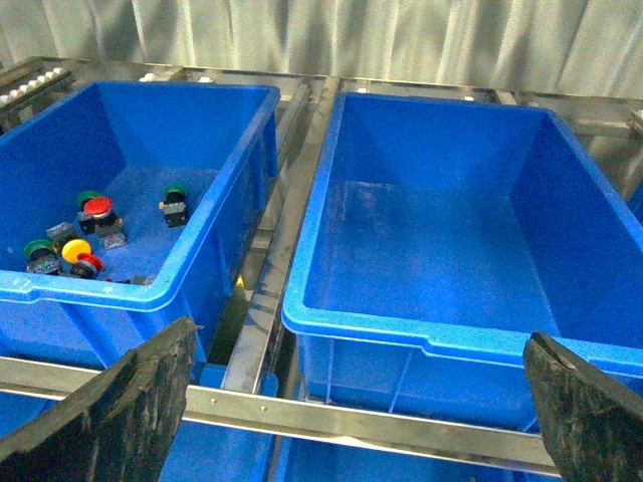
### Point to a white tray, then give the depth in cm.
Can't see any white tray.

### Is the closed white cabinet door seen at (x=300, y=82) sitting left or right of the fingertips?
No closed white cabinet door visible.

### Does the crate seen at (x=90, y=291) lie closer than 40 centimetres to the tips of the claw? Answer yes or no.
Yes.

